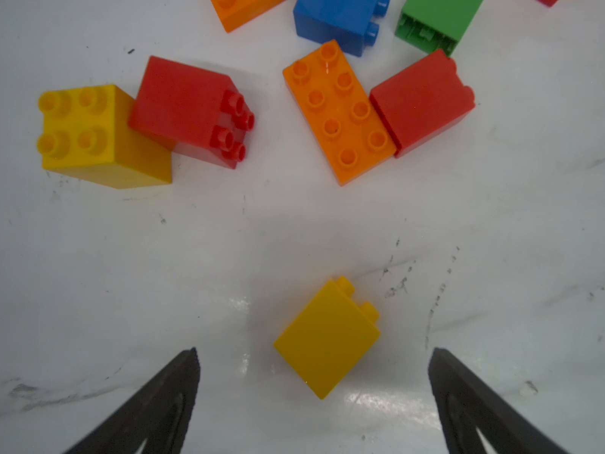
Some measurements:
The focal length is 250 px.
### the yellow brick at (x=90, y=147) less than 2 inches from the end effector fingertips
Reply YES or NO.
NO

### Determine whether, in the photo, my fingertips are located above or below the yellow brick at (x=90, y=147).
below

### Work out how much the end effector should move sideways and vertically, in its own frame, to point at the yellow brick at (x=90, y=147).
left: 3.5 inches; up: 2.6 inches

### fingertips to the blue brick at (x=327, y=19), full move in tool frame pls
right: 0.2 inches; up: 4.5 inches; forward: 3.6 inches

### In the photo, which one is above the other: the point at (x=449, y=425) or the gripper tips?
the gripper tips

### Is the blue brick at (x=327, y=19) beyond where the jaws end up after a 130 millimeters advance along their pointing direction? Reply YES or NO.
NO

